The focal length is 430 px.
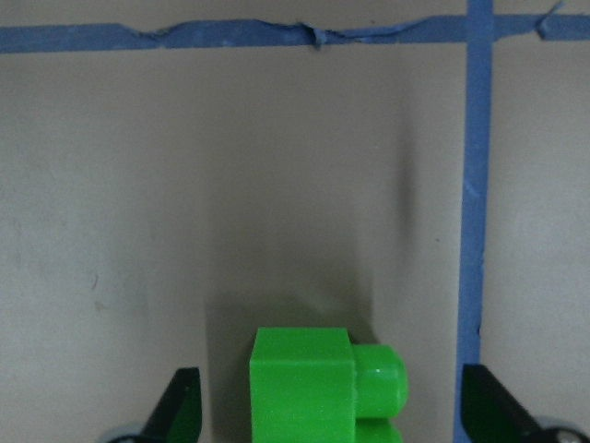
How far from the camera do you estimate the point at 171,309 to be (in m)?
0.184

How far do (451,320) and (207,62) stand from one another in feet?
0.478

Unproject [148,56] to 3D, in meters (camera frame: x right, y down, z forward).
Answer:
(-0.058, -0.065, 0.168)

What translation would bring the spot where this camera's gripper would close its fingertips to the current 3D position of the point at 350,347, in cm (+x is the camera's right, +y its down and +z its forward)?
(0.9, -1.0, 0.2)

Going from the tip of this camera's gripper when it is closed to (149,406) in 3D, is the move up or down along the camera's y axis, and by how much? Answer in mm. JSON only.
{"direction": "down", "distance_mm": 25}

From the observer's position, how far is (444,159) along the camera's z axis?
0.564ft

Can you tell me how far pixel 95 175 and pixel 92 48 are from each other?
0.050 metres

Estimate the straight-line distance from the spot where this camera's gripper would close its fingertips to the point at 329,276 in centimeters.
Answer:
4.0

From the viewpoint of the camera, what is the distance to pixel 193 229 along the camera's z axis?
178mm

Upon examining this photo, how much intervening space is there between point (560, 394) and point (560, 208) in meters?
0.083

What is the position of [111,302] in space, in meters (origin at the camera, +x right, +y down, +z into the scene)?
(-0.080, 0.035, 0.184)

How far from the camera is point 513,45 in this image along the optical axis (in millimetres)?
165

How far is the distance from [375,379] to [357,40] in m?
0.129

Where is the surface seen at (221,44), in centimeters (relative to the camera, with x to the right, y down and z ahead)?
(-2.9, -6.9, 16.7)

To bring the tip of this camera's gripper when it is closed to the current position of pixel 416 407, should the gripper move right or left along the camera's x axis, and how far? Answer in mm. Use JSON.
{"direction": "right", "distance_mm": 41}

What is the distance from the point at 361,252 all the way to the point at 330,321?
0.033 metres

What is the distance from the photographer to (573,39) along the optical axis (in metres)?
0.164

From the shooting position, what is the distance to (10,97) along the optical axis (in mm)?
172

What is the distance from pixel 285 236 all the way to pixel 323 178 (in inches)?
1.13

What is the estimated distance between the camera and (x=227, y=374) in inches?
7.40

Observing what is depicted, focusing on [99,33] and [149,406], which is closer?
[99,33]

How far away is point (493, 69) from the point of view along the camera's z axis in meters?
0.167

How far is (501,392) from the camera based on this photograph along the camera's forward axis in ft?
0.403

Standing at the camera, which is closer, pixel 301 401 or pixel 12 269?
pixel 301 401
